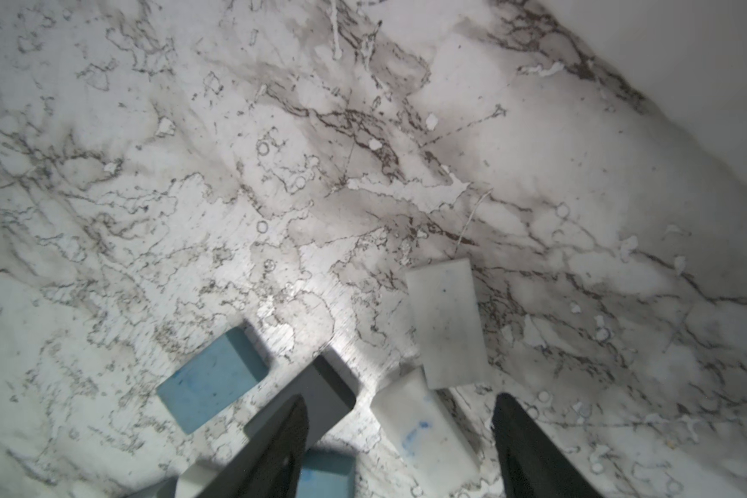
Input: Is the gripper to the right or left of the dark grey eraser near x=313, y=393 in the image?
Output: right
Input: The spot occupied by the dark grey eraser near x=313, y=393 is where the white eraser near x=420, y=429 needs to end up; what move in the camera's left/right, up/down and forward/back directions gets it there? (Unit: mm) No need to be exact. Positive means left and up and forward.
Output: (46, 12, 4)
